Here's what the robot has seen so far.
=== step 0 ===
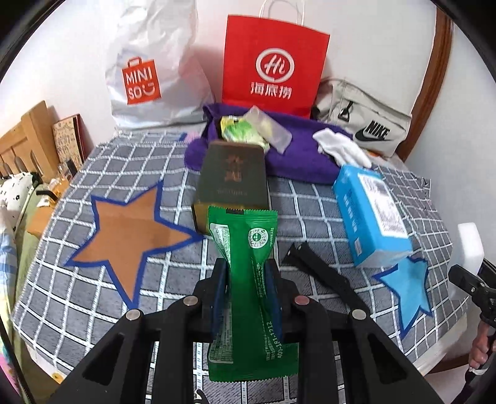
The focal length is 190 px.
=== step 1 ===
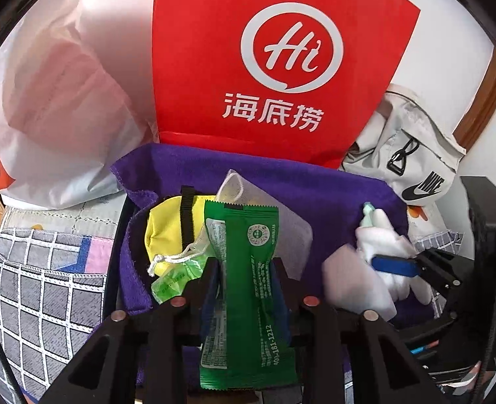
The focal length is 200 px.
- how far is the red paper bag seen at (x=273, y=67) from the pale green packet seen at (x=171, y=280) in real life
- 18 centimetres
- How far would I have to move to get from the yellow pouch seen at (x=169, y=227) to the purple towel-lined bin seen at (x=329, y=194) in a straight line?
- 19 centimetres
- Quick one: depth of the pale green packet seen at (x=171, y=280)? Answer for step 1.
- 11 centimetres
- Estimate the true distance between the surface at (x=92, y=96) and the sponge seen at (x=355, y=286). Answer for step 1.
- 28 centimetres
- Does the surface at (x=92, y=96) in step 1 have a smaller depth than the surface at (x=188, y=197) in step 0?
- yes
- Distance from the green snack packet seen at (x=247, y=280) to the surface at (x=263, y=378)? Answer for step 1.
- 6 centimetres
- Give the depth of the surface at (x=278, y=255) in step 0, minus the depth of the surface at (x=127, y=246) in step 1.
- 10 centimetres
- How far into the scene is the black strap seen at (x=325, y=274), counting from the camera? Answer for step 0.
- 21 centimetres
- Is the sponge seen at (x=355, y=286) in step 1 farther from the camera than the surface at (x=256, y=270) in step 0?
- yes
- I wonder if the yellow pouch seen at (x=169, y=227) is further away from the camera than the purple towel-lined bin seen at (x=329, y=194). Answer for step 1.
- no
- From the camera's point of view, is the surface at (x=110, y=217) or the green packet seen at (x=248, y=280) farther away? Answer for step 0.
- the surface at (x=110, y=217)
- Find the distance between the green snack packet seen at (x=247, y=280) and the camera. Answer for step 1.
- 11 centimetres
